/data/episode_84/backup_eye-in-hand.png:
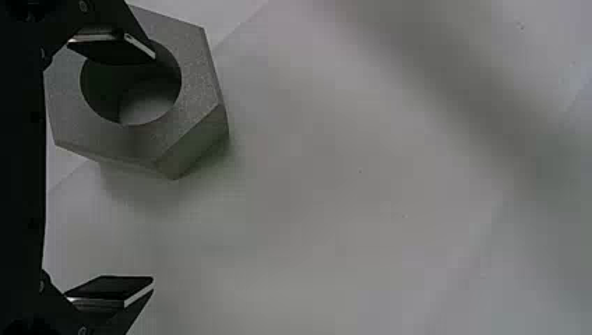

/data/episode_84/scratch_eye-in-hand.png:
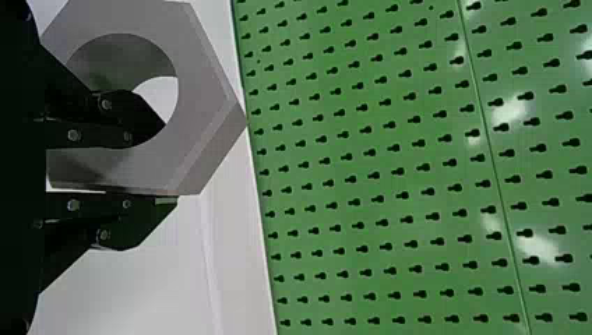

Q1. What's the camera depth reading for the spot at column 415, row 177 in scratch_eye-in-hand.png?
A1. It's roughly 60.4 cm from the lens.

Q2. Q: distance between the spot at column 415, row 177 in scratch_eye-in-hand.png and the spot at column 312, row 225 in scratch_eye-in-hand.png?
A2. Roughly 23.9 cm in a straight line.

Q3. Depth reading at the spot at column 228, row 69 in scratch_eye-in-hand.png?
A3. The depth is 69.9 cm.

